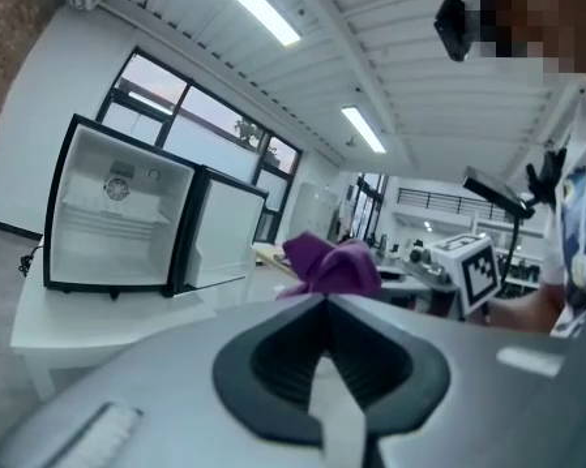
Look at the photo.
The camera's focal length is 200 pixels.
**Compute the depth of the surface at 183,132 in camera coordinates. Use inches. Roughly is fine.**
~92 inches

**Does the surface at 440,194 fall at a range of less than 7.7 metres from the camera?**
yep

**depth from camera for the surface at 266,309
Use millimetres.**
~95 millimetres

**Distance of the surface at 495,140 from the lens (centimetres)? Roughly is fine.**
~154 centimetres

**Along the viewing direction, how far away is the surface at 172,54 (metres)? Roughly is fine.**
~1.63 metres

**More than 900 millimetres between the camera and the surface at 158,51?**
yep

